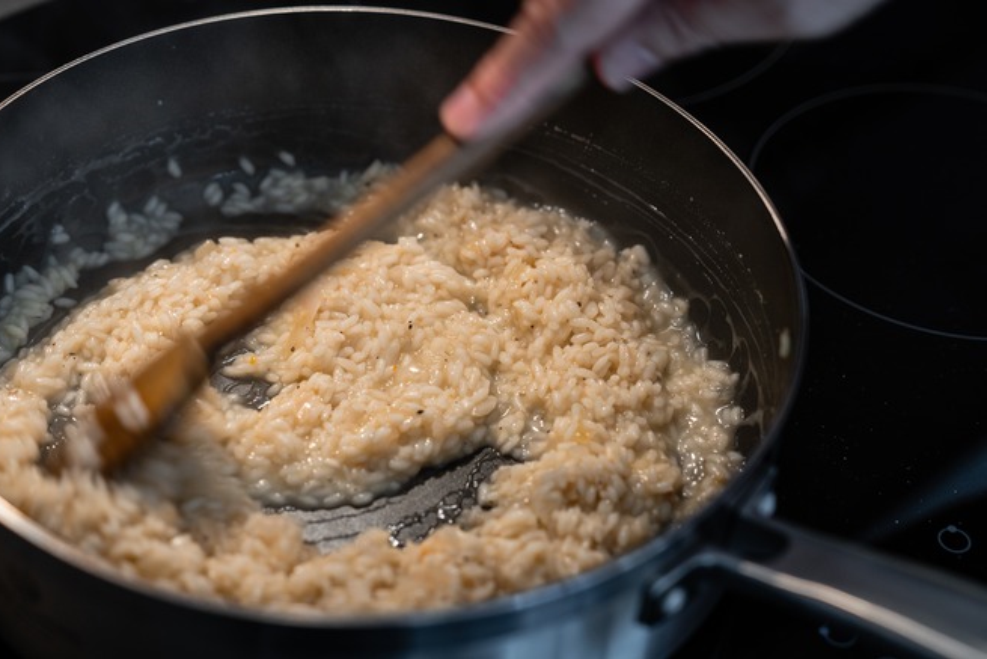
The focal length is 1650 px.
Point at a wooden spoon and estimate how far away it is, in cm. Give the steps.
Pixel: (271, 293)
Opposite edges: (50, 469), (579, 76)
Apparent size = sqrt((579 - 50)^2 + (469 - 76)^2) = 659 px
Actual size ≈ 19.5 cm
Depth = focal length * actual size / apparent size = 1650 * 19.5 / 659 = 48.8 cm
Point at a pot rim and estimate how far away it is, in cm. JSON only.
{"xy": [362, 623], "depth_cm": 38.3}
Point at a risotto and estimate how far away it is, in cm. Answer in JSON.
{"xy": [380, 410], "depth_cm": 52.6}
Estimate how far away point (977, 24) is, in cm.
68.0
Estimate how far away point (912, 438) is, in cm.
51.2
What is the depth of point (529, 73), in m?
0.450
